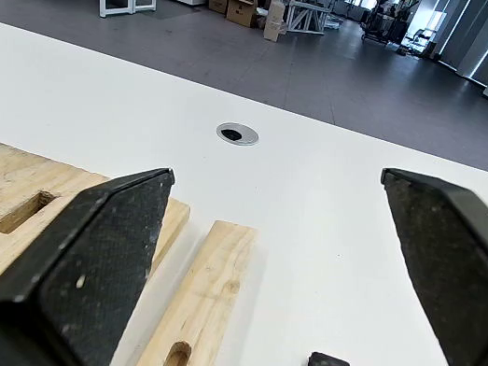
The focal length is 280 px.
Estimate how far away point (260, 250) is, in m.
0.238
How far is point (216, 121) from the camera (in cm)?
39.7
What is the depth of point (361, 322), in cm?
21.1
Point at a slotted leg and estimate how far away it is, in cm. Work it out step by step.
Pixel: (204, 291)
Edge pixels: (178, 288), (229, 316)
Size in pixels = √((229 - 178)² + (316 - 288)²) = 58 px
Actual size ≈ 3.6 cm
Distance = focal length · actual size / size in pixels = 280 · 3.6 / 58 = 17.4 cm
